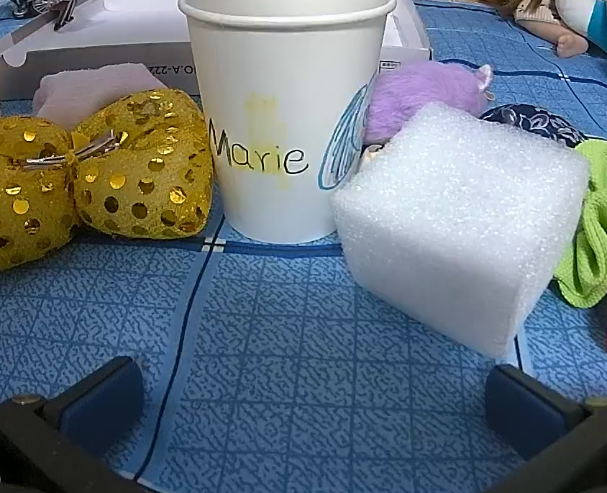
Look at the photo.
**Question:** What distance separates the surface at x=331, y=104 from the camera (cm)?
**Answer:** I'd say 16.9 centimetres.

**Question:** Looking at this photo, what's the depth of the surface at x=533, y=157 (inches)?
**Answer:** Maybe 5.6 inches.

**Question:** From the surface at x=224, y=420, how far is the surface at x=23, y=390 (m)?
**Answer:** It comes to 0.066 metres.

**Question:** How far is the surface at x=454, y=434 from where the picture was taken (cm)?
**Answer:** It's roughly 13.9 centimetres from the lens.

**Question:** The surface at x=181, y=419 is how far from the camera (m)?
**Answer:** I'd estimate 0.142 metres.

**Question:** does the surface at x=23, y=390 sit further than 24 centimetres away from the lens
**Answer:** no

